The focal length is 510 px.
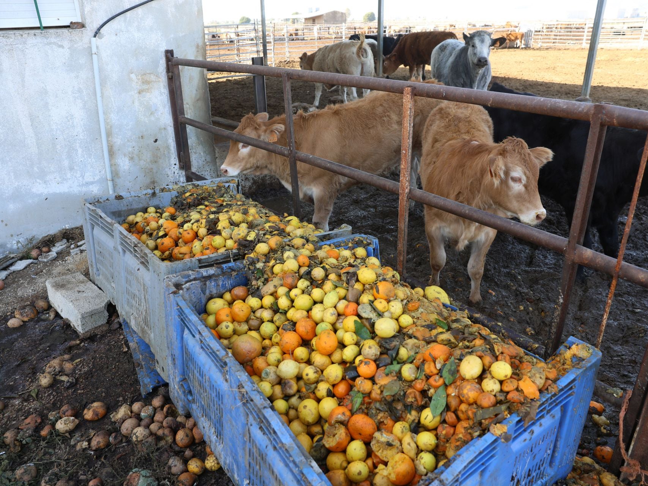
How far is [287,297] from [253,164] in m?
2.89

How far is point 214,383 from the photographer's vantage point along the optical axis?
6.58 ft

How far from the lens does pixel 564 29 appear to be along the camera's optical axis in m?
28.2

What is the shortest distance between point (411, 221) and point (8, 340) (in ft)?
12.7

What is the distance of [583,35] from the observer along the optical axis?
26.7 metres

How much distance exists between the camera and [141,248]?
2.71 m

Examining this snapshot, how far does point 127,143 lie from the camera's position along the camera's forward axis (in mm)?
4969

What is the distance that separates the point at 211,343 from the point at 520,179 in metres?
2.15

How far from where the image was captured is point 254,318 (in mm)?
2405

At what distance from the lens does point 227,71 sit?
4.18 m

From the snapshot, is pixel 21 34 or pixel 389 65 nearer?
pixel 21 34

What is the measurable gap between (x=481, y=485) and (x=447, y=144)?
286cm

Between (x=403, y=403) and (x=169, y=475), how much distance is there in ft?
3.90

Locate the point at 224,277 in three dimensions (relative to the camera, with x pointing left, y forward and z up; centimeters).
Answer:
(51, 259, -18)

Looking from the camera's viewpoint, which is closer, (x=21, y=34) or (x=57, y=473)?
(x=57, y=473)

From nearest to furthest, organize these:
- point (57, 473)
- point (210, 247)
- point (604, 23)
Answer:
point (57, 473) < point (210, 247) < point (604, 23)

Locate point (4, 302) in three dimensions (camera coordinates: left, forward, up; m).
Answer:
(2.50, 3.91, -0.47)

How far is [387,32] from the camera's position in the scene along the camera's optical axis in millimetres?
29362

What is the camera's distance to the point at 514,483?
174 cm

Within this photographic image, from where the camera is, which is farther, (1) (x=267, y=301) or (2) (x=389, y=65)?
(2) (x=389, y=65)

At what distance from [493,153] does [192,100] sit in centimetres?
333

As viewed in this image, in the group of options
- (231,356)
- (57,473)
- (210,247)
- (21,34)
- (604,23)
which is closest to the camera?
(231,356)

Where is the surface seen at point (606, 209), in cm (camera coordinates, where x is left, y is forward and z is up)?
(-244, 441, 29)
